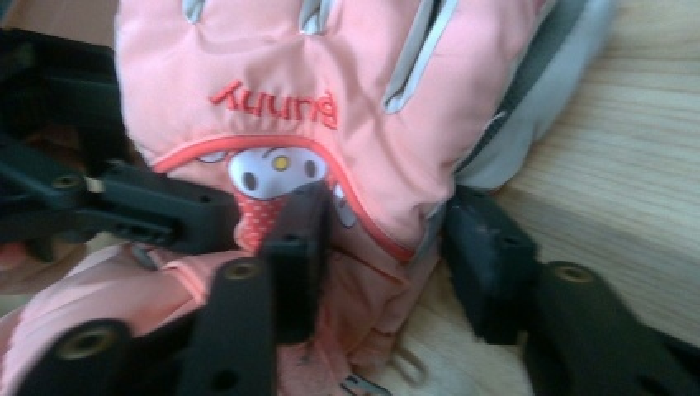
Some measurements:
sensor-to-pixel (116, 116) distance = 13.6 centimeters
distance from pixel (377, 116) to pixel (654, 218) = 7.9 centimeters
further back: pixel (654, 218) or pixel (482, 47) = pixel (654, 218)
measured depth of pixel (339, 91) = 8.6 centimeters
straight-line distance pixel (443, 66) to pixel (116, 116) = 12.4 centimeters
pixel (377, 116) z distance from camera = 8.6 centimeters
